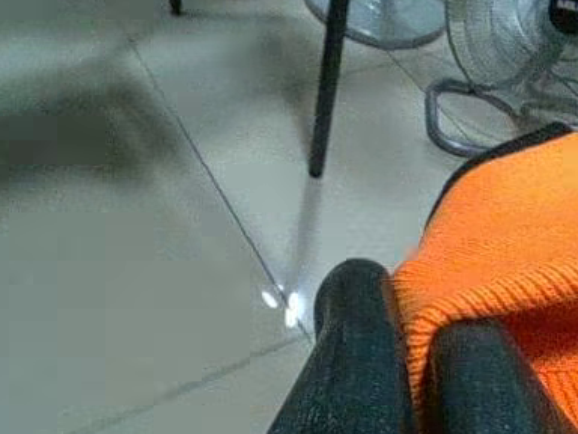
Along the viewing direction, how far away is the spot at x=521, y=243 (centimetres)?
roughly 8.8 centimetres
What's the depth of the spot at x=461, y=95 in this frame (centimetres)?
roughly 130.1 centimetres
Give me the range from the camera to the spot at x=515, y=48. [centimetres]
roughly 109.6 centimetres
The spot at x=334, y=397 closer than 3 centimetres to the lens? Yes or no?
no
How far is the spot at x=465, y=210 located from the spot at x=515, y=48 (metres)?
roughly 1.092 metres
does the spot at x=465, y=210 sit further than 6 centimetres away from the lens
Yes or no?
yes
